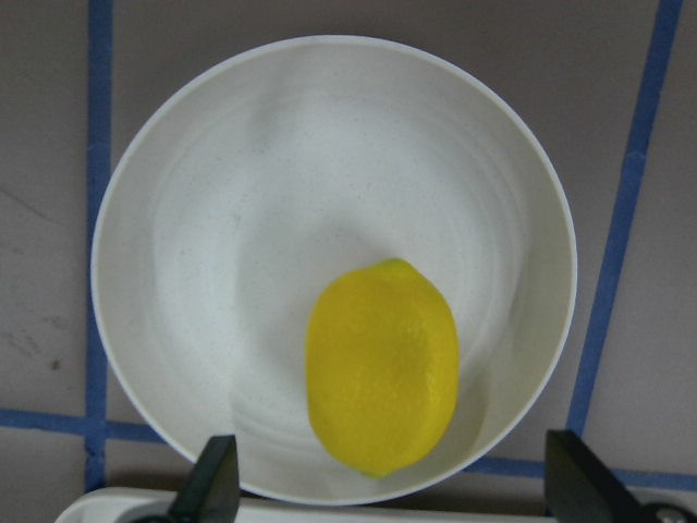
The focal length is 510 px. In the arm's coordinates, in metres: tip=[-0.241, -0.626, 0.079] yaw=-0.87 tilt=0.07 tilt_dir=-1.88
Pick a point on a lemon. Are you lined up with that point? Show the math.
Lemon: pixel (380, 365)
Spot straight below the gripper: (381, 411)
Gap right in the picture ≈ -0.001 m
Gap up in the picture ≈ 0.016 m
Picture right, in the arm's axes = (cos(yaw), sin(yaw)) = (cos(-0.87), sin(-0.87)) = (0.645, -0.764)
Picture up, in the arm's axes = (-sin(yaw), cos(yaw)) = (0.764, 0.645)
Move = gap right × picture right + gap up × picture up = -0.001 × (0.645, -0.764) + 0.016 × (0.764, 0.645) = (0.012, 0.011) m
Goal = tip + move = (-0.241, -0.626) + (0.012, 0.011) = (-0.229, -0.615) m
Length of the move = √(0.012² + 0.011²) = 0.016 m
Lined up (within 0.02 m)? 0.016 < 0.02, so yes
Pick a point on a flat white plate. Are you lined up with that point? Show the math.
Flat white plate: pixel (218, 217)
Spot straight below the gripper: (381, 411)
Gap right in the picture ≈ -0.065 m
Gap up in the picture ≈ 0.067 m
Picture right, in the arm's axes = (cos(yaw), sin(yaw)) = (cos(-0.87), sin(-0.87)) = (0.645, -0.764)
Picture up, in the arm's axes = (-sin(yaw), cos(yaw)) = (0.764, 0.645)
Move = gap right × picture right + gap up × picture up = -0.065 × (0.645, -0.764) + 0.067 × (0.764, 0.645) = (0.009, 0.093) m
Goal = tip + move = (-0.241, -0.626) + (0.009, 0.093) = (-0.232, -0.533) m
Length of the move = √(0.009² + 0.093²) = 0.093 m
Lined up (within 0.02 m)? 0.093 ≥ 0.02, so no
